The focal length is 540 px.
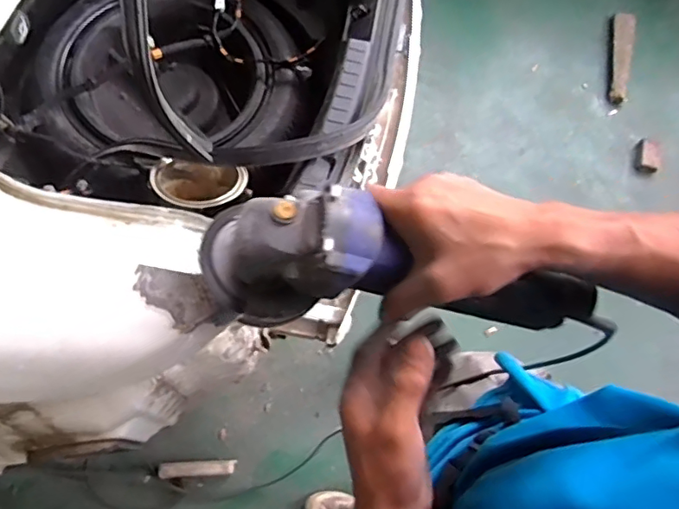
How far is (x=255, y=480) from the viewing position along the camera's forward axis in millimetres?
1323

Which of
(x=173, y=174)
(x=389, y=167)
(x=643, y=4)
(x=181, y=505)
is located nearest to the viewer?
(x=173, y=174)

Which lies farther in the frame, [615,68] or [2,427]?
[615,68]

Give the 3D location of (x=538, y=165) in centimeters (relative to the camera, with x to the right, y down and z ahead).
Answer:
(60.1, -26.9, 168.9)

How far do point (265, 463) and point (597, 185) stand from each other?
128.2 centimetres

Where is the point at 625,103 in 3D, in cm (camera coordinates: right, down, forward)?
(93.2, -49.2, 183.9)

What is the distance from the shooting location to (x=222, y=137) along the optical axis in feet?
3.679

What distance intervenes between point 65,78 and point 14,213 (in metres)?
0.778

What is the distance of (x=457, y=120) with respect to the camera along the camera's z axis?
1751 mm

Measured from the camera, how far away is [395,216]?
0.367m

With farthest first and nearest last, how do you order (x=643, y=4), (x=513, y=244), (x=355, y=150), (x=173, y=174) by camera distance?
(x=643, y=4)
(x=173, y=174)
(x=355, y=150)
(x=513, y=244)

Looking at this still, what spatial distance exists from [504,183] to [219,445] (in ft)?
3.607

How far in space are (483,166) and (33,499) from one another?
1.513 m

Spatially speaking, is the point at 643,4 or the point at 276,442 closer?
the point at 276,442

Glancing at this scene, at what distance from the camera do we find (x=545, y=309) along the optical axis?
413mm

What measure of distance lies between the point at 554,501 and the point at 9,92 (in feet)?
4.112

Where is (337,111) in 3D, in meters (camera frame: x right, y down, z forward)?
(-0.003, -0.220, 0.846)

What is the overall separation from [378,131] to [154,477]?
97.9 cm

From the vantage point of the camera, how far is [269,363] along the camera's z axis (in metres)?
1.442

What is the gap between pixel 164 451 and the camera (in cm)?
130.2

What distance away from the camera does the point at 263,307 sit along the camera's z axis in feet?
1.305

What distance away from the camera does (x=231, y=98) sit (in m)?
1.215

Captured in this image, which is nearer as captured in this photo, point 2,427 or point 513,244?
point 513,244
